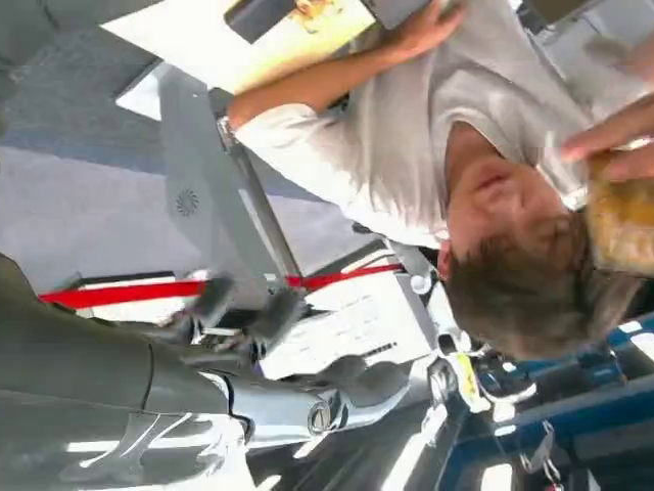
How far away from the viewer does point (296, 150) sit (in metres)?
0.621

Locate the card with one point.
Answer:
(650, 230)

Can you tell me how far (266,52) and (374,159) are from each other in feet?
0.716

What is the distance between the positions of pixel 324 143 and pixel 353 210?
4.56 inches

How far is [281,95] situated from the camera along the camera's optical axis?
0.607m

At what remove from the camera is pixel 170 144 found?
149.7 cm

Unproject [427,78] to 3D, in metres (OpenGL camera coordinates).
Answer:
(0.149, 0.250, -0.675)

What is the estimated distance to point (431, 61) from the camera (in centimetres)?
67.4

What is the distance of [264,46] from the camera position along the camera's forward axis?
54.5cm

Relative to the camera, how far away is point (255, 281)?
138.2cm

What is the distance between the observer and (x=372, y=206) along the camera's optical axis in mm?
674

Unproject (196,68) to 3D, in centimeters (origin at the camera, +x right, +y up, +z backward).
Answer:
(-15.7, 21.3, -52.1)

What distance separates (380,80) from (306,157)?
0.184 metres

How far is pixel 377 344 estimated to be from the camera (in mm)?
6567
